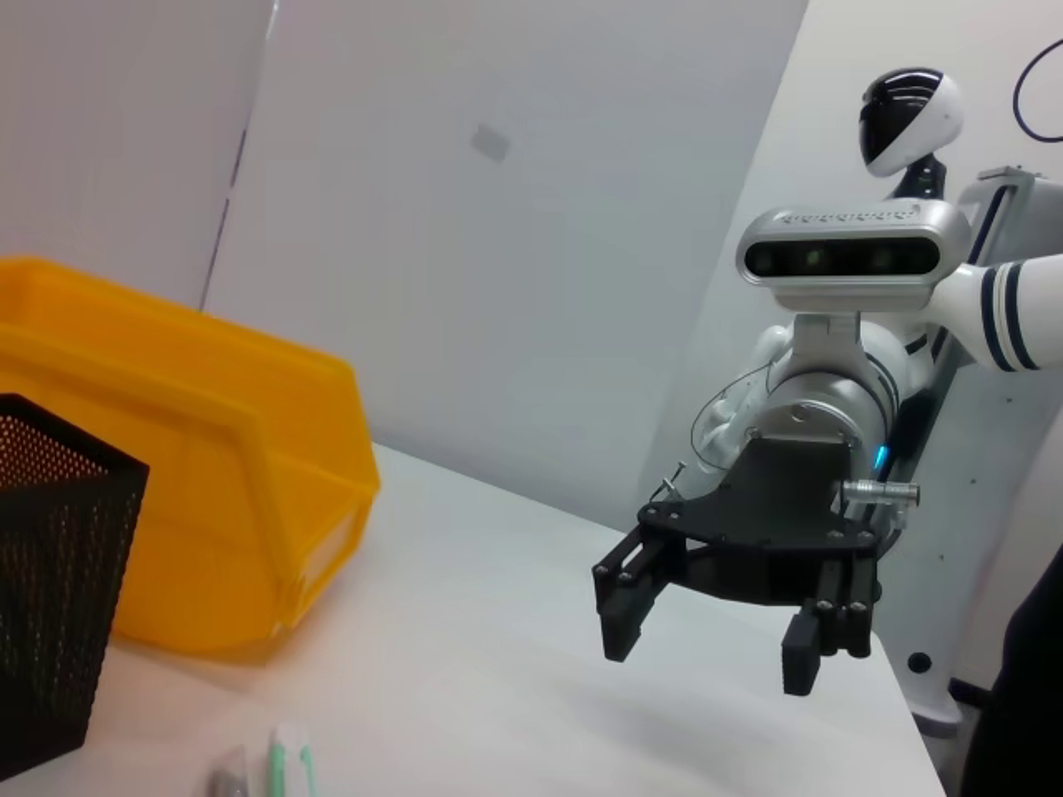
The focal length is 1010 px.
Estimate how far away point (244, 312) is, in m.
0.876
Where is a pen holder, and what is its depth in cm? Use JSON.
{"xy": [50, 600], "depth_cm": 32.7}
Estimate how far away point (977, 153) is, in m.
2.282
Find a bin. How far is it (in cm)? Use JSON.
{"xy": [185, 482], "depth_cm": 42.1}
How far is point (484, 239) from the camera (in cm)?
83.7
